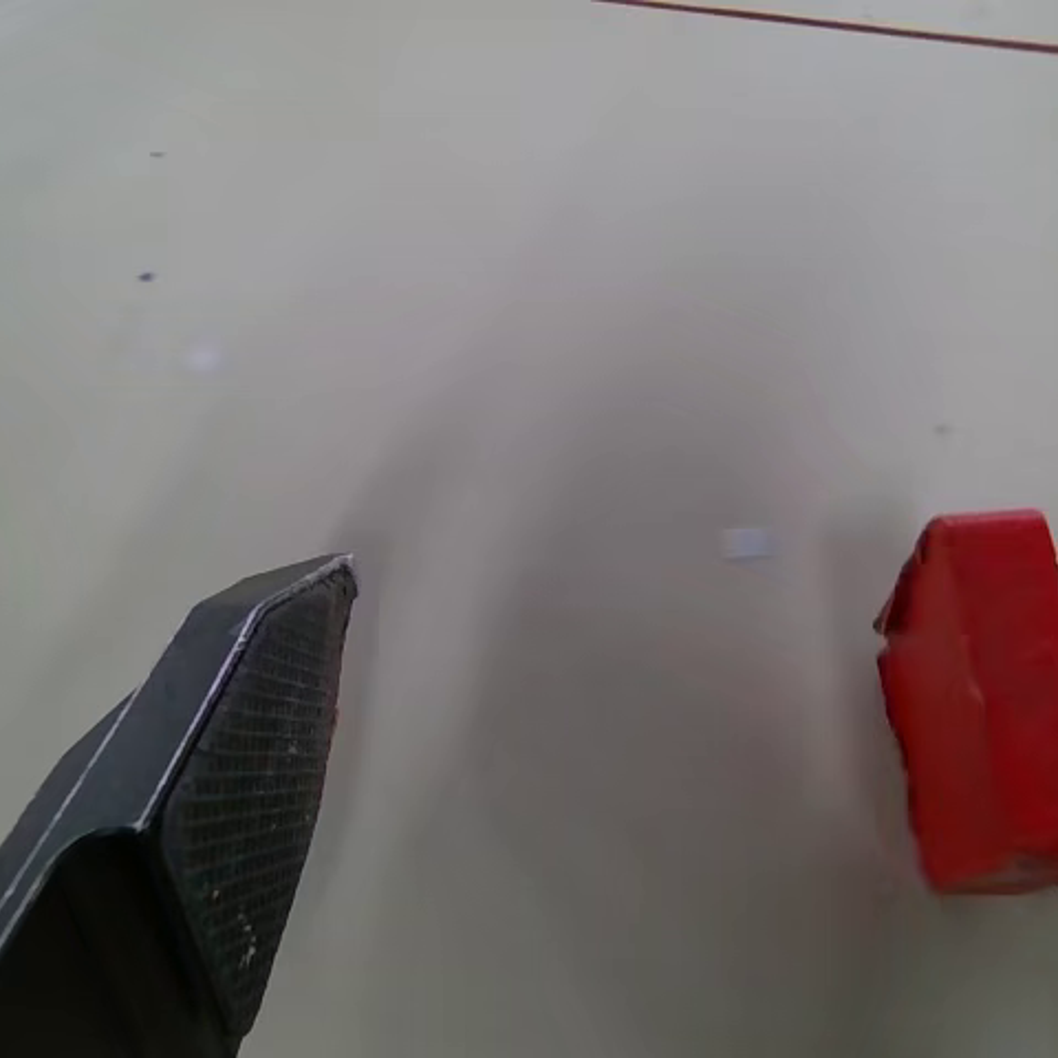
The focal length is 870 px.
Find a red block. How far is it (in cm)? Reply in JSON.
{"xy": [1001, 697], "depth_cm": 7.3}
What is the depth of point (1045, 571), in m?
0.076
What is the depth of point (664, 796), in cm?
9.7
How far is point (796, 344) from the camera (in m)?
0.122
